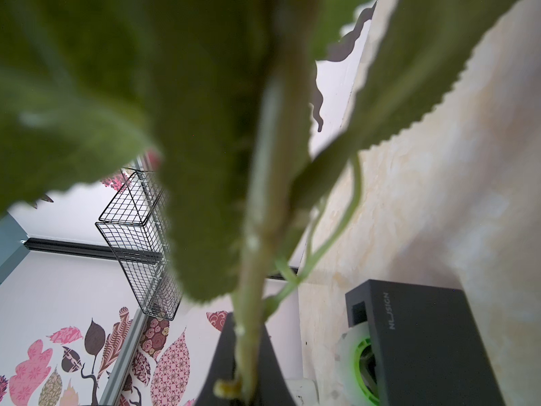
Input: Assess if the spot at column 206, row 390 is at a larger distance from the camera than the spot at column 196, row 384.
A. No
B. Yes
Output: A.
Input: How far does the spot at column 437, row 234 lie from the point of view of this shot?
A. 189 millimetres
B. 88 millimetres
Output: A.
Input: i need the depth for the spot at column 470, row 326
A. 151 millimetres
B. 240 millimetres
Output: A.
Input: Estimate depth: the spot at column 190, row 358.
A. 1229 millimetres
B. 592 millimetres
Output: B.
Input: Please tell me the depth of the spot at column 398, row 317 as seen from the camera.
A. 149 millimetres
B. 237 millimetres
Output: A.
